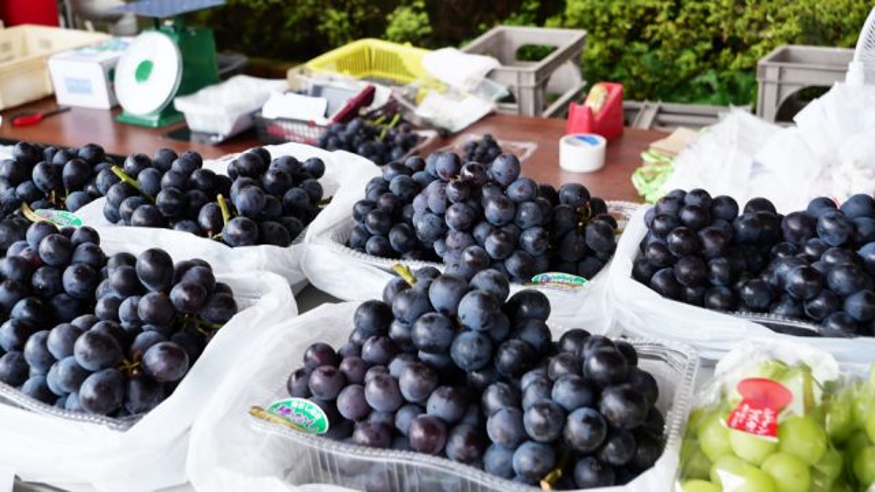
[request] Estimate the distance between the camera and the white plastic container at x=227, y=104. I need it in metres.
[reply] 2.12
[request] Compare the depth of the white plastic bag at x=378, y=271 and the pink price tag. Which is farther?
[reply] white plastic bag
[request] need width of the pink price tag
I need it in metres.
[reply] 0.04
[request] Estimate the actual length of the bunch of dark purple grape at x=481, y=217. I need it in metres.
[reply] 0.25
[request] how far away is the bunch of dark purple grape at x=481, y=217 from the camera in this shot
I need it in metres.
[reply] 1.35
